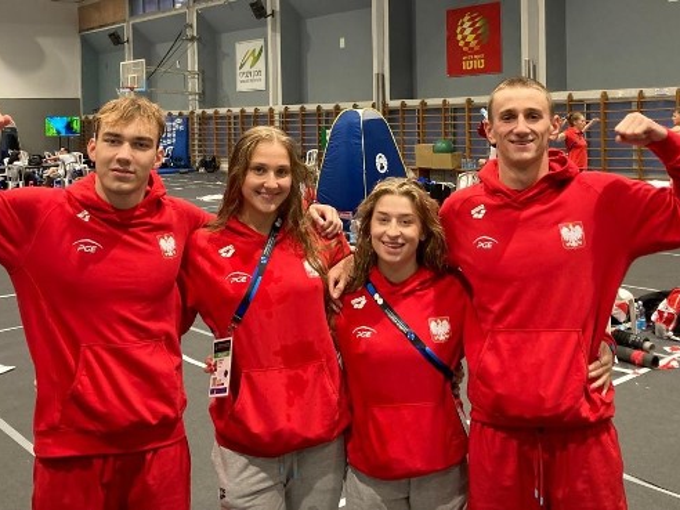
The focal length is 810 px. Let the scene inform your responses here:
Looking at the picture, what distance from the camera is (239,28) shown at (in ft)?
99.3

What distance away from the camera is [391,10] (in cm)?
2382

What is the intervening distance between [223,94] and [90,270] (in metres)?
30.0

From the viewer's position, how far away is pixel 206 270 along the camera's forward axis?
283 centimetres

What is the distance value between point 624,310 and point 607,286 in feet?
17.7

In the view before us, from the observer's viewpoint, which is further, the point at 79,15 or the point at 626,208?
the point at 79,15

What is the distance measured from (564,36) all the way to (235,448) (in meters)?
19.5

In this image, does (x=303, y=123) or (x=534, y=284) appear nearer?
(x=534, y=284)

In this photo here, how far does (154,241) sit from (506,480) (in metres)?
1.38

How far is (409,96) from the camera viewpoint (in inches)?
965

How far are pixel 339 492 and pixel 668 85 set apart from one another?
17.9 m

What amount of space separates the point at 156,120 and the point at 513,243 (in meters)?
1.24

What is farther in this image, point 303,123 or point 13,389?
point 303,123

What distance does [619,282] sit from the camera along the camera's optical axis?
272cm

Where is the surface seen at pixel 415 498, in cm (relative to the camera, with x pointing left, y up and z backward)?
(-26, -83, -277)

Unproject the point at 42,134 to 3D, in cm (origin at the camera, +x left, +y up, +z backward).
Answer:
(1358, 548, -3683)

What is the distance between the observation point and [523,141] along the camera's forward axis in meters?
2.62

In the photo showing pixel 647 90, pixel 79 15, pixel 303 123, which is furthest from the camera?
pixel 79 15

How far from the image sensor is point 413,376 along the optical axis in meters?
2.82

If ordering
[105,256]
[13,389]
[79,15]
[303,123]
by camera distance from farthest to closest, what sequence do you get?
[79,15], [303,123], [13,389], [105,256]

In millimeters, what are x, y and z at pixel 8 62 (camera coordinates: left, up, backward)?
(14384, 8348, -35064)

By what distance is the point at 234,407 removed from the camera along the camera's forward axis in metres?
2.74

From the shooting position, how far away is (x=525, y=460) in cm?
258
